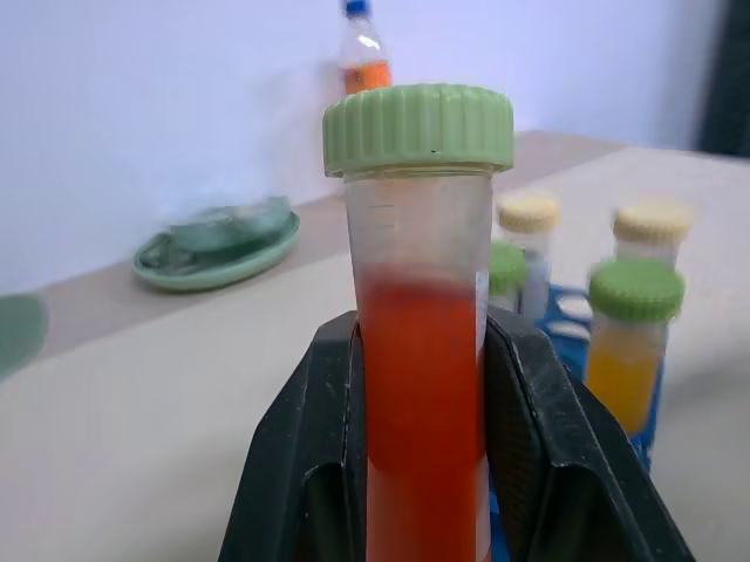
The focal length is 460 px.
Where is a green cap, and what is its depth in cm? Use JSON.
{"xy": [436, 123], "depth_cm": 6.9}
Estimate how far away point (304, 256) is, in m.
0.529
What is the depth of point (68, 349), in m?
0.434
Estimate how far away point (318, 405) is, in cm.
6.6
